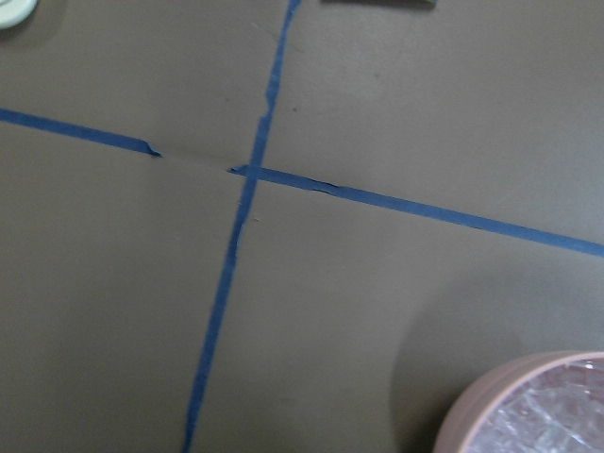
At what distance from the camera does the point at (117, 219) appear? [cm]
Answer: 34.0 cm
i need the depth for the point at (133, 72)
[cm]
Answer: 34.6 cm
Give the depth of the point at (107, 148) relative to the camera. [cm]
Answer: 34.2 cm
The point at (31, 170) is less than 54 cm from camera, true?
Answer: Yes
How far would I have to move to get from the point at (342, 76) to the point at (133, 72) in a straight line? [cm]
Answer: 16.7 cm
Please give distance of the point at (415, 311) from the point at (107, 148). [cm]
Answer: 27.9 cm
Not the pixel distance, the real one: how far is the point at (31, 170) from the point at (117, 219)? [cm]
Answer: 7.5 cm
Tell me the distance from the viewpoint to the point at (342, 76). [cm]
Answer: 36.0 cm
